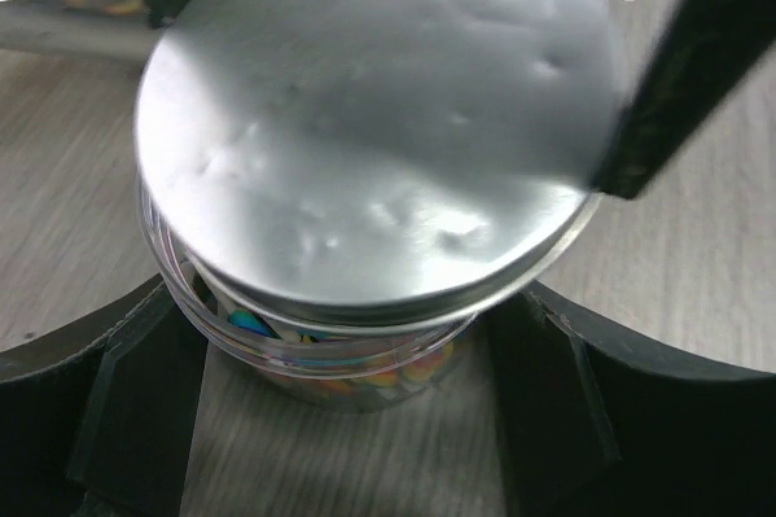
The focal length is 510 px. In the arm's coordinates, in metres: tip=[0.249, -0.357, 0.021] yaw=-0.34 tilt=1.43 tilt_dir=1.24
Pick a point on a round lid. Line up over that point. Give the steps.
Round lid: pixel (377, 108)
Where the gripper would land: (351, 271)
Error right in the image: about 0.013 m
Error up in the image: about -0.008 m (measured in the arm's xy plane; from this camera angle, the point appears above the landing spot)
Image right, in the arm's axes = (cos(yaw), sin(yaw)) = (cos(-0.34), sin(-0.34)) = (0.943, -0.333)
Image up, in the arm's axes = (-sin(yaw), cos(yaw)) = (0.333, 0.943)
Move = error right * image right + error up * image up = 0.013 * (0.943, -0.333) + (-0.008) * (0.333, 0.943) = (0.010, -0.012) m
Target = tip + move = (0.249, -0.357) + (0.010, -0.012) = (0.259, -0.369) m
Distance to move = sqrt(0.010^2 + (-0.012)^2) = 0.016 m
Lined up to begin with (within 0.02 m)? 0.016 < 0.02, so yes
